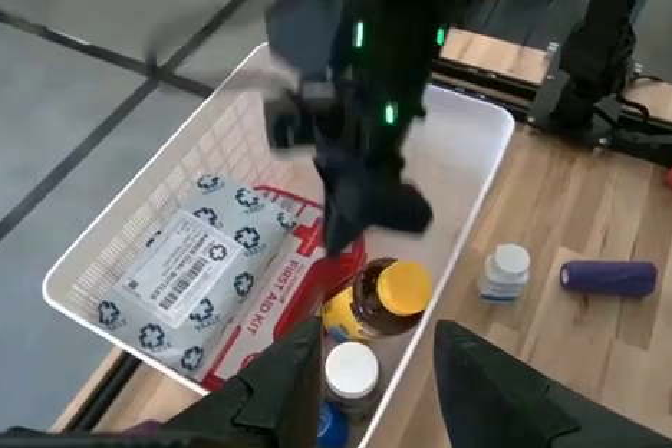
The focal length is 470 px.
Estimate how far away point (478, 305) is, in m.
0.589
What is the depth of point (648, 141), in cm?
67.9
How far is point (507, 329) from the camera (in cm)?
57.0
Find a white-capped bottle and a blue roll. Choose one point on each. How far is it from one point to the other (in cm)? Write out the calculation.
White-capped bottle: at (507, 263), depth ≈ 52.4 cm
Blue roll: at (590, 277), depth ≈ 56.7 cm
Difference across the image ≈ 11.9 cm
Depth difference = 56.7 - 52.4 = 4.3 cm
Distance = √(difference across the image² + depth difference²) = √(11.9² + 4.3²) = 12.7 cm
